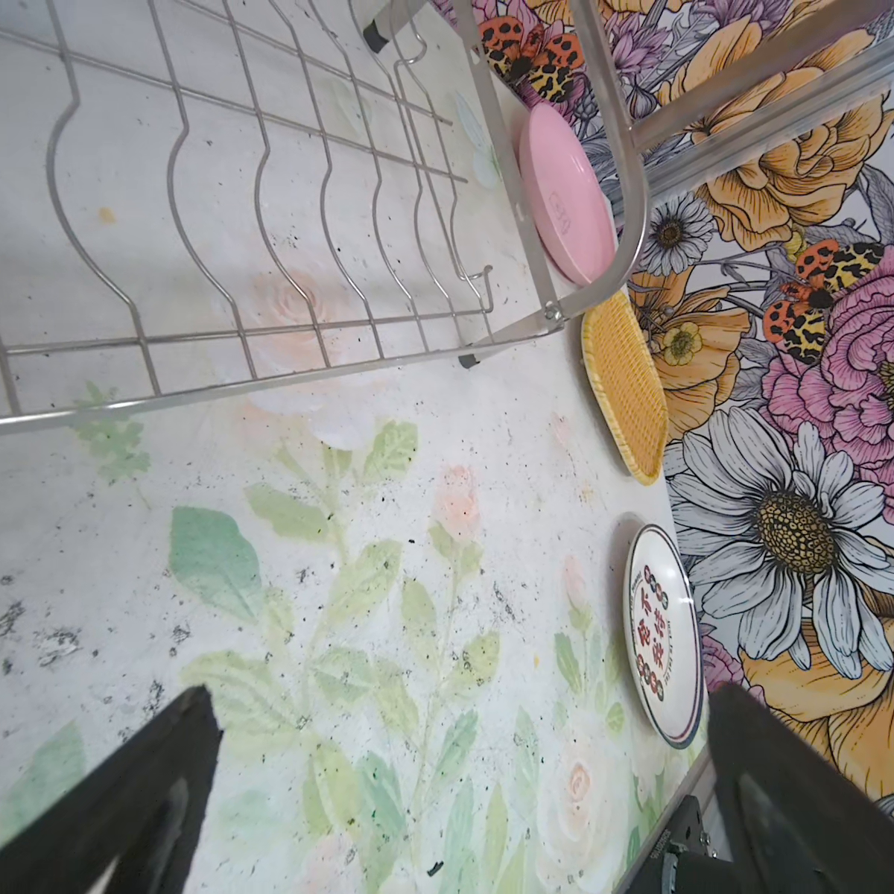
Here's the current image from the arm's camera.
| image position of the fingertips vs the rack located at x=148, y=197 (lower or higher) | lower |
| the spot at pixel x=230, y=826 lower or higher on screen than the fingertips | lower |
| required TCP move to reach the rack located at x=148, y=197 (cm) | 13 to the left; 7 up; 17 forward |
